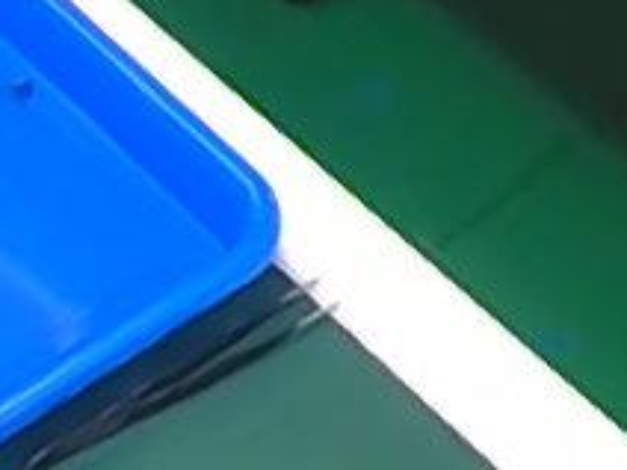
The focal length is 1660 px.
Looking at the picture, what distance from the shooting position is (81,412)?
1.765 feet

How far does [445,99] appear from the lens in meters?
0.66

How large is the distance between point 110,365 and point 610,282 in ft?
0.60

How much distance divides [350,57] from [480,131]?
0.07 m

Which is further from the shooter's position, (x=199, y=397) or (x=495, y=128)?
(x=495, y=128)

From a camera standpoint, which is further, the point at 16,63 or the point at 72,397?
the point at 16,63

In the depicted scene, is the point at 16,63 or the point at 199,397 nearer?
the point at 199,397

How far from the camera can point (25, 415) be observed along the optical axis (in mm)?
524

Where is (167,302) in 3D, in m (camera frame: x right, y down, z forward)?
(-0.047, 0.022, 0.545)

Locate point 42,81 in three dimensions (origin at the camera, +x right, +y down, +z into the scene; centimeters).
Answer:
(-9.9, -5.6, 63.5)

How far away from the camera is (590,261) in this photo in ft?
1.97

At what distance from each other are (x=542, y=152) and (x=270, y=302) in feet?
0.42

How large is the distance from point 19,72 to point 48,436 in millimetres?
162

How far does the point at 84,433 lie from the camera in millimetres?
544

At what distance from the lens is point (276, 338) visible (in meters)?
0.57

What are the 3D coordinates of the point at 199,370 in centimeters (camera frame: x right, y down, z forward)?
(-3.8, 4.6, 56.3)

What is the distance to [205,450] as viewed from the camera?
1.874 ft

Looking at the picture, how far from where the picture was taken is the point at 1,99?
639mm

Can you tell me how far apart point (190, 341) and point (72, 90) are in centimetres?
11.7

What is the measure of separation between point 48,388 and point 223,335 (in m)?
0.06

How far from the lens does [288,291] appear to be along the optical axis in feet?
1.87
